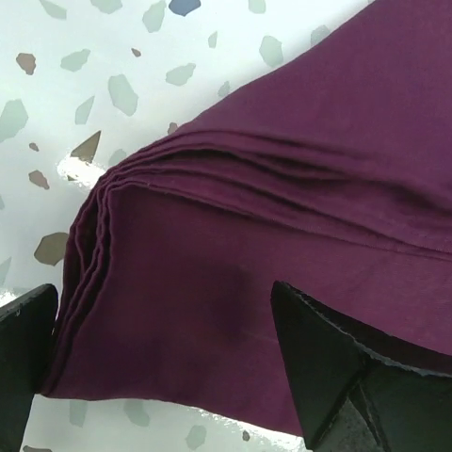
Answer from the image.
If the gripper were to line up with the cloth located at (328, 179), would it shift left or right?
Right
